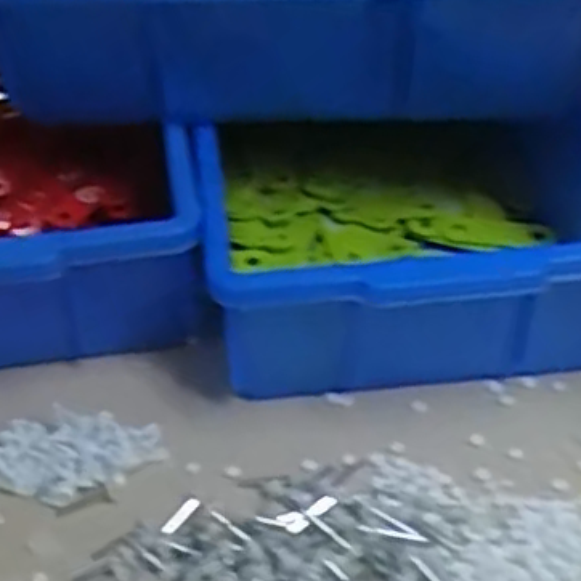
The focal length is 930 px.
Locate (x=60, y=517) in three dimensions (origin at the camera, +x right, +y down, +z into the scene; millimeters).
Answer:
(-117, 115, 468)

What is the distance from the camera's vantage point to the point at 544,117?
58.7 centimetres

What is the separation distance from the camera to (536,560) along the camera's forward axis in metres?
0.45

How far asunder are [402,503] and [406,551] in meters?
0.03

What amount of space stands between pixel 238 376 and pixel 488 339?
0.447 ft

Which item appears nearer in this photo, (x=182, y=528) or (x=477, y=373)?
(x=182, y=528)

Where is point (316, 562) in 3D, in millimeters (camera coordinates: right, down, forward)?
(12, 127, 441)

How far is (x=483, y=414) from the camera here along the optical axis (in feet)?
1.72

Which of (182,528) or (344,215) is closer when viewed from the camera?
(182,528)

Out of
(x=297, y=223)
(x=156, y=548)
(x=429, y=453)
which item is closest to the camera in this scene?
(x=156, y=548)

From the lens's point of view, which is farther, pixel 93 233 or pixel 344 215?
pixel 344 215

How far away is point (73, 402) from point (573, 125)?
33.9 cm

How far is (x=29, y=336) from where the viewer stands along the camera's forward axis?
1.721 feet

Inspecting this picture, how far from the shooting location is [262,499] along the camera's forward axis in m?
0.48

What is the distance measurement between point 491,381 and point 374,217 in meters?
0.14

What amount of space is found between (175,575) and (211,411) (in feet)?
0.34

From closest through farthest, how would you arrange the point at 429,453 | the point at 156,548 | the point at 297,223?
the point at 156,548
the point at 429,453
the point at 297,223

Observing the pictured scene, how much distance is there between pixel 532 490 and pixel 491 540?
41mm

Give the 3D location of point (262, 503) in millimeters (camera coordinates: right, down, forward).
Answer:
(-14, 108, 477)

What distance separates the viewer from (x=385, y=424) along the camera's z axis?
50.9 centimetres

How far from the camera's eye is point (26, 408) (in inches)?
19.94

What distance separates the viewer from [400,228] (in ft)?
2.05

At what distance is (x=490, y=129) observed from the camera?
60.8 centimetres
